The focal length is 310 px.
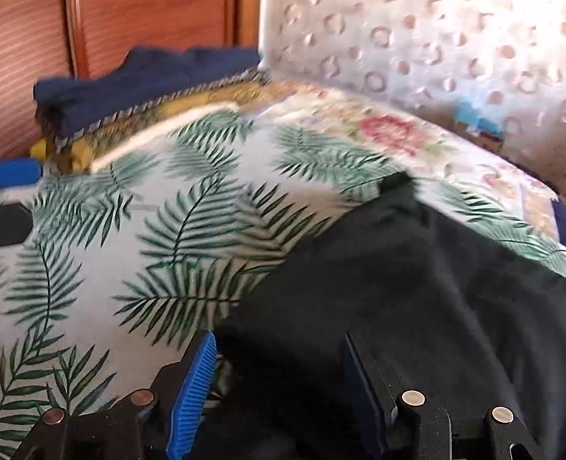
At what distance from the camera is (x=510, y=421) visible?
2.19 inches

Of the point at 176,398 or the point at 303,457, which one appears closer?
the point at 176,398

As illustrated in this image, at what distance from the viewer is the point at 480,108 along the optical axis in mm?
1513

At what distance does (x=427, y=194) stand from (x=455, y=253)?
3.78 inches

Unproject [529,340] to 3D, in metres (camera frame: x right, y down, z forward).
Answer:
(0.160, 0.067, 0.150)

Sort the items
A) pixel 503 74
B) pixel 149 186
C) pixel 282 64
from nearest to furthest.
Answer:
1. pixel 149 186
2. pixel 503 74
3. pixel 282 64

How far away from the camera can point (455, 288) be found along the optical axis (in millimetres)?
186

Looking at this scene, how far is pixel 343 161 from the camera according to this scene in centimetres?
34.5

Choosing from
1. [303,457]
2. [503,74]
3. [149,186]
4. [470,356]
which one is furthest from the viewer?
[503,74]

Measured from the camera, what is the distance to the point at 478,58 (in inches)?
53.55

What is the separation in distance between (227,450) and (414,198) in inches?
9.33

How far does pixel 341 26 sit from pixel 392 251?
6.610ft

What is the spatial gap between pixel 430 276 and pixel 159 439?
183 mm

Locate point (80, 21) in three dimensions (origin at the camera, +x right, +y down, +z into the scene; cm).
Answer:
(-54.8, -59.4, 59.7)

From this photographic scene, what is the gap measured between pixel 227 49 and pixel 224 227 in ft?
1.01

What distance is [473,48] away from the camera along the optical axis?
134.5 cm

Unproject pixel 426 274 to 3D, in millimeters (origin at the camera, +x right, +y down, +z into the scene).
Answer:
(94, 28, 192)

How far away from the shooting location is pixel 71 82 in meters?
0.32

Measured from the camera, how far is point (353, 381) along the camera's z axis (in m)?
0.09

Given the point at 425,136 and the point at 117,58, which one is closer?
the point at 117,58

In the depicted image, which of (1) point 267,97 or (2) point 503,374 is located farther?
(1) point 267,97

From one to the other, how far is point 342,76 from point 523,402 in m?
2.12

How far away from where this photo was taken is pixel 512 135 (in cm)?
145.6
